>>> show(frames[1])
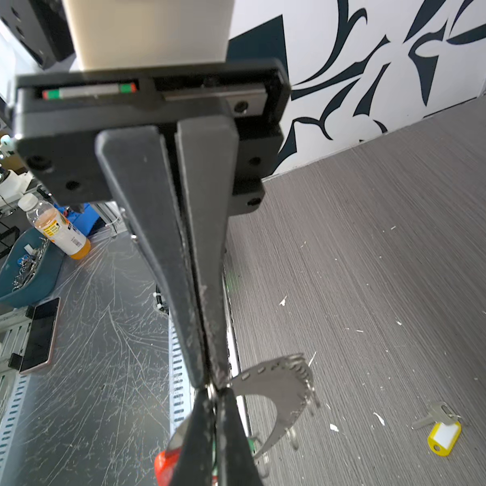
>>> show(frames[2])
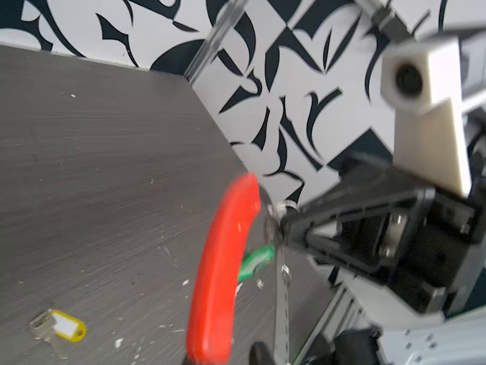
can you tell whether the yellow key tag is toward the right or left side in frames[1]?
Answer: Right.
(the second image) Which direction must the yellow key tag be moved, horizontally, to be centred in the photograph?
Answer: Right.
